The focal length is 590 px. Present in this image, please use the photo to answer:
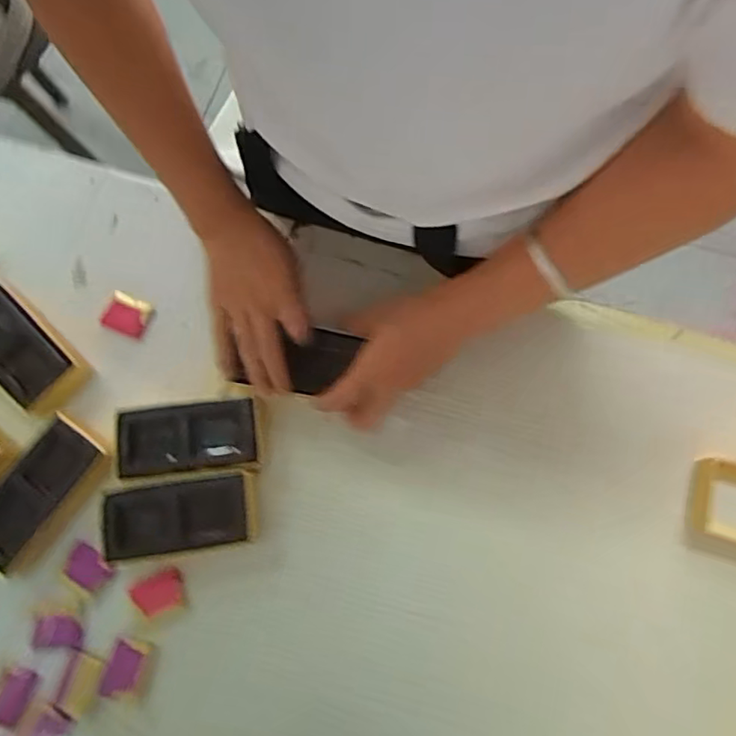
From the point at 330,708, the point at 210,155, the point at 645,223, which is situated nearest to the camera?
the point at 645,223

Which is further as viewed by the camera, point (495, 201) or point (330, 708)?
point (330, 708)

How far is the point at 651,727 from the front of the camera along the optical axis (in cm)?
46.4

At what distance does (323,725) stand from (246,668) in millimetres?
70

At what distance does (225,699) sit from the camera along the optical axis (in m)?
0.47

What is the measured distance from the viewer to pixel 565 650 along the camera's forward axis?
493mm

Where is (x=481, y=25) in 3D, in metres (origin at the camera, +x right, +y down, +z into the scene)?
(0.050, -0.150, 0.242)

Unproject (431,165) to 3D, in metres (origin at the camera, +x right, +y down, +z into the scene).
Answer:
(0.035, -0.111, 0.309)

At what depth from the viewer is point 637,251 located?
325 mm

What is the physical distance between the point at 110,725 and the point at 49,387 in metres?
0.26

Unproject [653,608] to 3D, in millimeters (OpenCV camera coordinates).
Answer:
(235, 194, 494)

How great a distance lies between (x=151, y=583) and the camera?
0.48m

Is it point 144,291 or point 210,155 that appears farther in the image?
point 144,291

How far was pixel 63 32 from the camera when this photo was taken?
365 millimetres

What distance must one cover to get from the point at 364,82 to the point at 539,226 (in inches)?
5.67

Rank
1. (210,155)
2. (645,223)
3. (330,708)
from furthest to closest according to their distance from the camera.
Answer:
(330,708) > (210,155) > (645,223)

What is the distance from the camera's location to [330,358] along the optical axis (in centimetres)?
47.0

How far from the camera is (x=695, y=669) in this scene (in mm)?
474

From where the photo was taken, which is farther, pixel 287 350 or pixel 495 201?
pixel 287 350

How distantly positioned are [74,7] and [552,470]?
0.49m

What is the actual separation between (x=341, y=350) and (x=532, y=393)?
0.580 feet

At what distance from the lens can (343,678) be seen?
1.552ft

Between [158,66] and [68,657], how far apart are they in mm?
436
